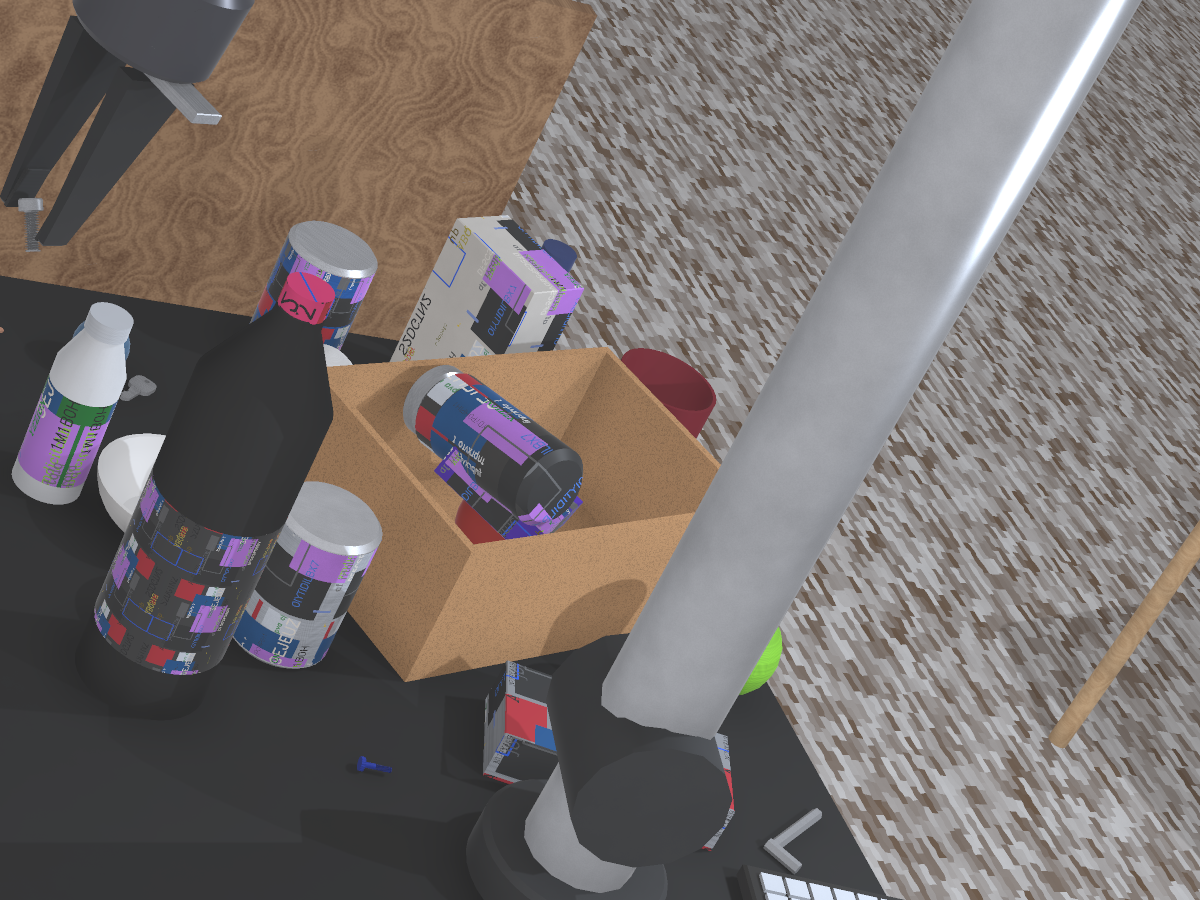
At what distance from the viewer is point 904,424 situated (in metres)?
3.962

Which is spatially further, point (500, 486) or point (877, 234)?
point (500, 486)

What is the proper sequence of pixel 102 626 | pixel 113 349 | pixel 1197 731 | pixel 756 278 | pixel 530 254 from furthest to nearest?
pixel 756 278
pixel 1197 731
pixel 530 254
pixel 113 349
pixel 102 626

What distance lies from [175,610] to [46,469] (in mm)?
219

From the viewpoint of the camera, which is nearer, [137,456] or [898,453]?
[137,456]

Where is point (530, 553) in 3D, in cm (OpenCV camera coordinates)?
(-4.8, 7.1, 170.3)

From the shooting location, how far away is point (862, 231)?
4.398ft

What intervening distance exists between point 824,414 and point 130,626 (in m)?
0.464

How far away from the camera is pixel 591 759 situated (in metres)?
1.492

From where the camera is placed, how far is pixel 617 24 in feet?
15.824

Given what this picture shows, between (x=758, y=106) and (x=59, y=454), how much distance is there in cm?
325.6

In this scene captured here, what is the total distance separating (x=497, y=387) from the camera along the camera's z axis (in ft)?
6.236

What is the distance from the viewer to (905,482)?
149.76 inches

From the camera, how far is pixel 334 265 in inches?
75.09

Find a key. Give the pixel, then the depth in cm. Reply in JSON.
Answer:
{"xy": [138, 388], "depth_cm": 185.5}

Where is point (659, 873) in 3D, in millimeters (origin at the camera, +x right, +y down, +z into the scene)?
(39, 275, 1608)

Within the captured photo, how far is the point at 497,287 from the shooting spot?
192.4 centimetres

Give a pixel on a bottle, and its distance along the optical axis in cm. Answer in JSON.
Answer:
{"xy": [75, 408], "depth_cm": 166.1}

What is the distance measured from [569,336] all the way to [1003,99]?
2.458 m
